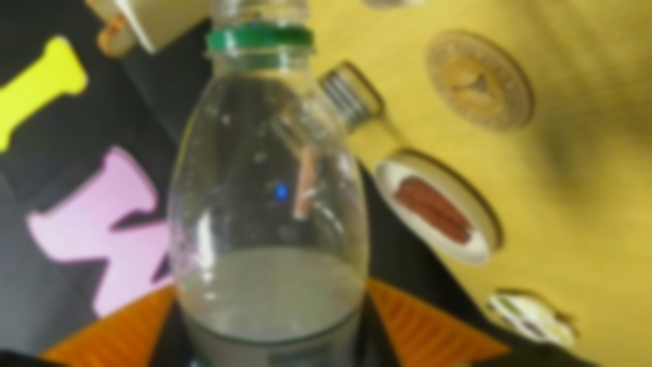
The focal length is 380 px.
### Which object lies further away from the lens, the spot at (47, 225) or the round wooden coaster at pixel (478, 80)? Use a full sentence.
For the spot at (47, 225) versus the round wooden coaster at pixel (478, 80), the deeper object is the spot at (47, 225).

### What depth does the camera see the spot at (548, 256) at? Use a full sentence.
The distance between the lens and the spot at (548, 256) is 16.0 inches.

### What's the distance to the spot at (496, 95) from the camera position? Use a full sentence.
The distance from the camera to the spot at (496, 95) comes out to 11.0 inches.

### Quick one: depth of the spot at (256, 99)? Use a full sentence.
The range from the camera to the spot at (256, 99) is 3.8 inches.

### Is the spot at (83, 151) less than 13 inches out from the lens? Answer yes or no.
No.

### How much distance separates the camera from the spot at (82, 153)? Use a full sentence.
The distance from the camera to the spot at (82, 153) is 24.7 inches.

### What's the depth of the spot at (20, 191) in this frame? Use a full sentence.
From the lens, the spot at (20, 191) is about 24.0 inches away.

